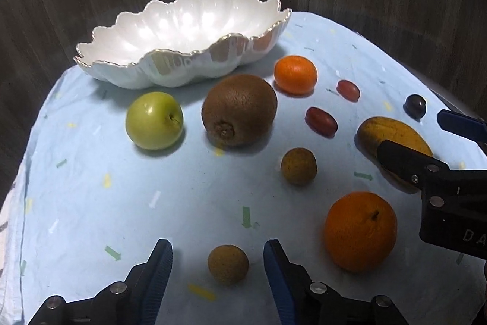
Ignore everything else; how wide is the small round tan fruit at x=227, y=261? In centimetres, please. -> ~2.0 cm.
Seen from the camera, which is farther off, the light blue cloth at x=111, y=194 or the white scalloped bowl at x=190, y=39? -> The white scalloped bowl.
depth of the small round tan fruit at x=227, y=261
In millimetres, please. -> ~110 mm.
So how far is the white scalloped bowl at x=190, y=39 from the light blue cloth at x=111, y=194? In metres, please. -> ~0.286 m.
